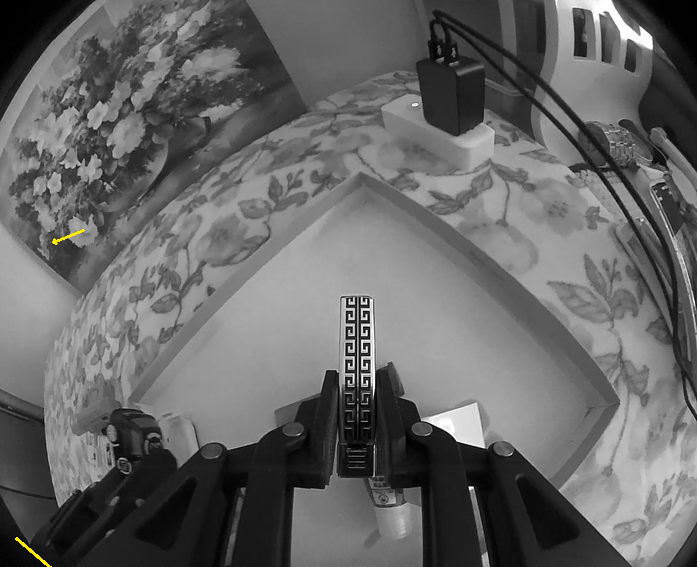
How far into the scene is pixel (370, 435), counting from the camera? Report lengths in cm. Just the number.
10.5
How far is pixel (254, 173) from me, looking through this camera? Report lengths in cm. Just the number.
27.6
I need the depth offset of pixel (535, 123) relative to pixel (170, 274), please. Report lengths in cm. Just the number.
-7.3
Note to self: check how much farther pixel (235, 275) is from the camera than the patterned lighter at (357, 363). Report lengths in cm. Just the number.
7.1
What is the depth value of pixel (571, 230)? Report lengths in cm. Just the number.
15.1
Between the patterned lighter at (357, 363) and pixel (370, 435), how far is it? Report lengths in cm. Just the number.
3.3
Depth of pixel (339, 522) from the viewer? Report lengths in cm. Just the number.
12.5
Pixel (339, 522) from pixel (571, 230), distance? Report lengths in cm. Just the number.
26.3
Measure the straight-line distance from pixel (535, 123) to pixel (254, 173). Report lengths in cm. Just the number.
32.6
